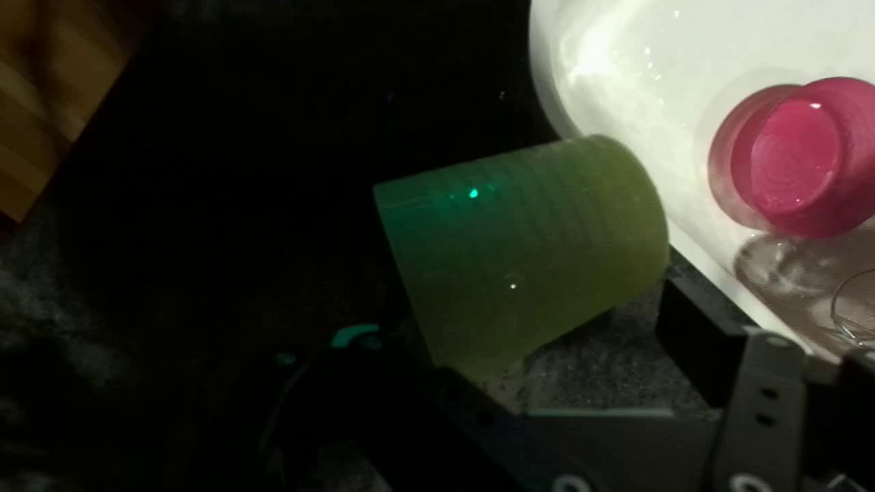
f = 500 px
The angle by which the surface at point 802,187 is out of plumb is 85°.
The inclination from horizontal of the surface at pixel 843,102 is 60°.
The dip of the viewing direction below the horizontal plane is 75°.
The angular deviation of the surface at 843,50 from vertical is 81°.
